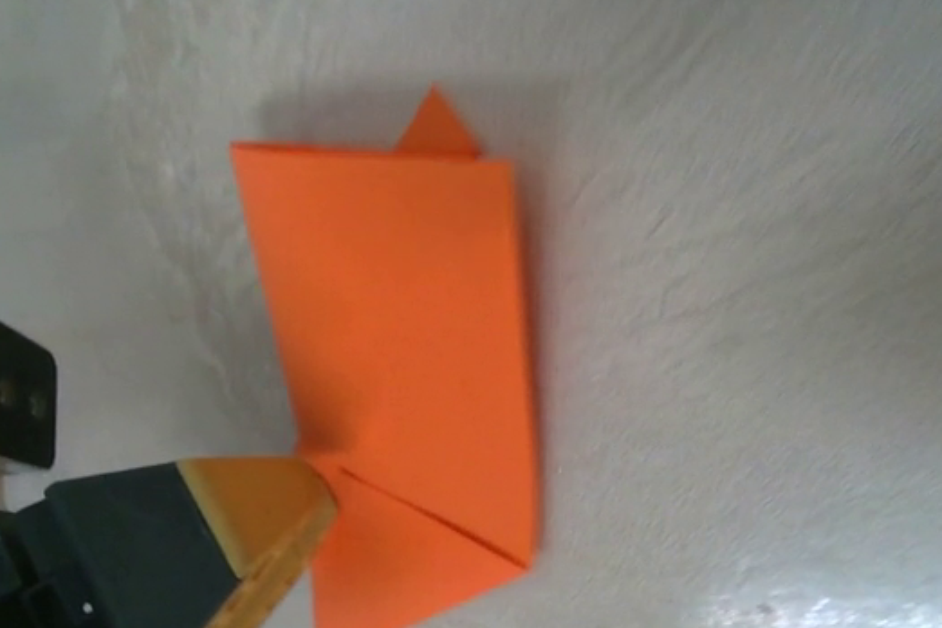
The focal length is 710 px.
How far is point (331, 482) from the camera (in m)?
0.227
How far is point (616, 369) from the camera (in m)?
0.147
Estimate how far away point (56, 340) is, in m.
0.376
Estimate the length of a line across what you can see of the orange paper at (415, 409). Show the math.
True size ≈ 12.6 cm
Endpoints: (370, 151), (450, 604)
Size in the image = √((450 − 370)² + (604 − 151)²) = 460 px
